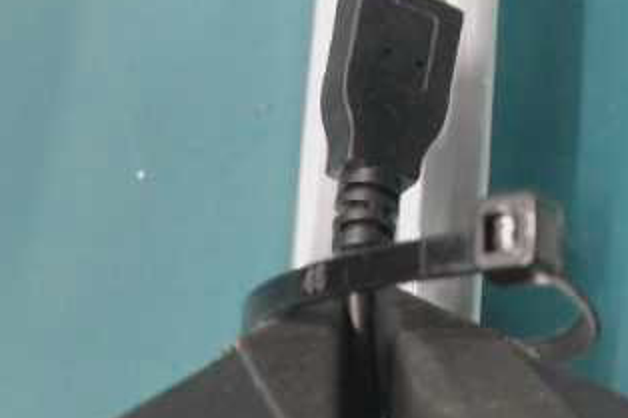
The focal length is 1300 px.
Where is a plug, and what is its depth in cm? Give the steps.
Pixel: (395, 43)
Endpoints: (326, 73), (449, 94)
Size in the image = √((449 - 326)² + (94 - 73)²) = 125 px
Actual size ≈ 1.6 cm
Distance from the camera = focal length × actual size / size in the image = 1300 × 1.6 / 125 = 16.6 cm
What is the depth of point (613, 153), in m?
0.233
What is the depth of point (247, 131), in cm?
23.2
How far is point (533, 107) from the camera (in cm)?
23.4
